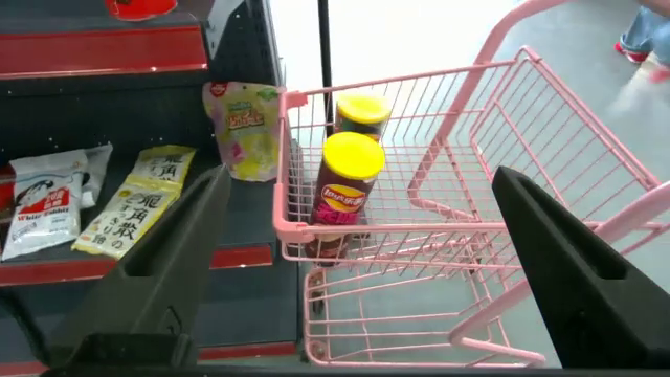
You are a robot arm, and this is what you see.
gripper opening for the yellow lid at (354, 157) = 66 millimeters
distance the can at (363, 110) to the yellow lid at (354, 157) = 93 millimeters
